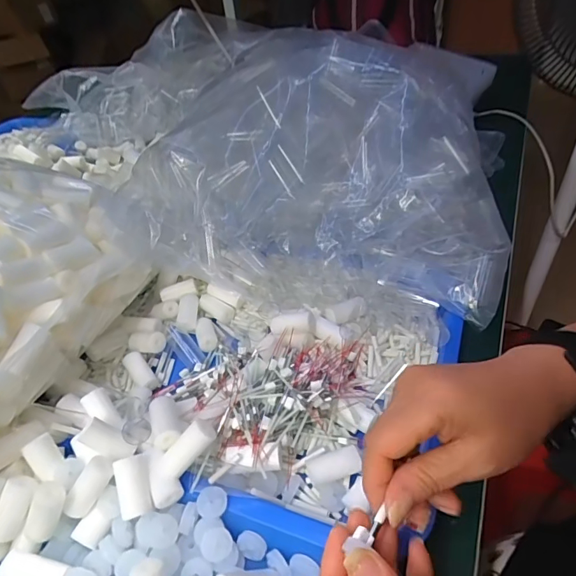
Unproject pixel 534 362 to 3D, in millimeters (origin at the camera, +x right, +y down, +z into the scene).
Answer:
(151, 46, 261)

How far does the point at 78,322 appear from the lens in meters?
0.378

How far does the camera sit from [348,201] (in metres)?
0.439

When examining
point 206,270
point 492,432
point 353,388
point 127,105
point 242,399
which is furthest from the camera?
point 127,105

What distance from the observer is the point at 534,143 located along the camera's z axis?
0.759 meters

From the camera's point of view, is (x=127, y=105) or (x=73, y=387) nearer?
(x=73, y=387)

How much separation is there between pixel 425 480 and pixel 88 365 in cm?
34.6

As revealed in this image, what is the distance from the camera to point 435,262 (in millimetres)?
424

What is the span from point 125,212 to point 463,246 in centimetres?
33.1

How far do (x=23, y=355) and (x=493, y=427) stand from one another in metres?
0.330

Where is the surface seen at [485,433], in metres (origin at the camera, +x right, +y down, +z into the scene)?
(0.106, 0.078, 0.227)

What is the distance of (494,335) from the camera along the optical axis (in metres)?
0.404

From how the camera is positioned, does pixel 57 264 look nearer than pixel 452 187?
Yes

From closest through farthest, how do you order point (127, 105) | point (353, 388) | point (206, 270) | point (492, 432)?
point (492, 432) < point (353, 388) < point (206, 270) < point (127, 105)

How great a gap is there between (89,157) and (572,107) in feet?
2.768

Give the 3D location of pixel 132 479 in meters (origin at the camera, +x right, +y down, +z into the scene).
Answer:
(-0.108, 0.134, 0.298)

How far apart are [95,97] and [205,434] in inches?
30.35

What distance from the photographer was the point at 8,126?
3.286ft

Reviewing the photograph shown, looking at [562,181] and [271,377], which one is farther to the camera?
[562,181]

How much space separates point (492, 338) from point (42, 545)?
0.404 meters

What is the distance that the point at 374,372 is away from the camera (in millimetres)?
398

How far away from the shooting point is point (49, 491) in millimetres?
285

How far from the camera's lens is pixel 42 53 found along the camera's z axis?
229.8 centimetres
